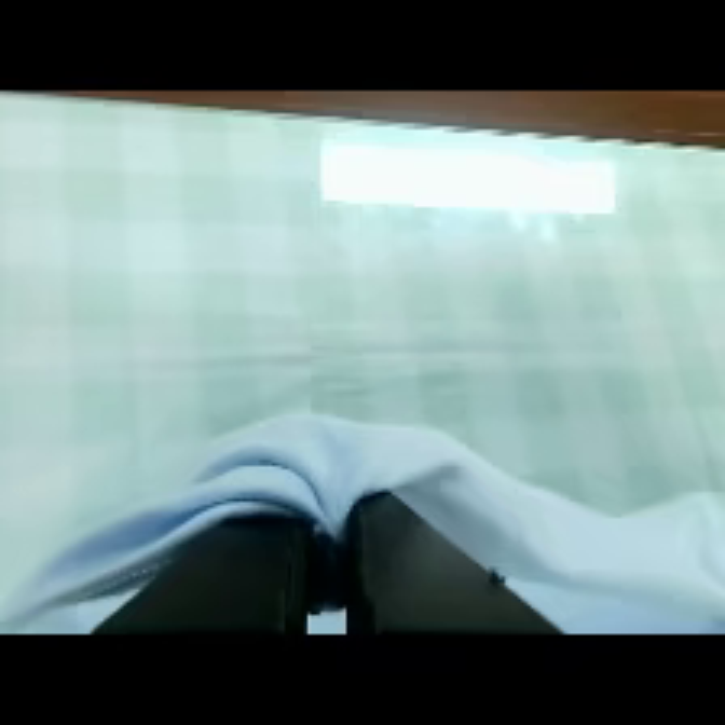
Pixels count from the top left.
camera depth of the point at (642, 289) (inches) = 25
viewer distance to the point at (691, 483) (inches) = 23
sensor-to-point at (37, 244) distance (inches) = 19
the point at (373, 312) depth (inches) = 22
measured depth of the point at (43, 493) (inches) = 17
the point at (46, 134) depth (inches) = 21
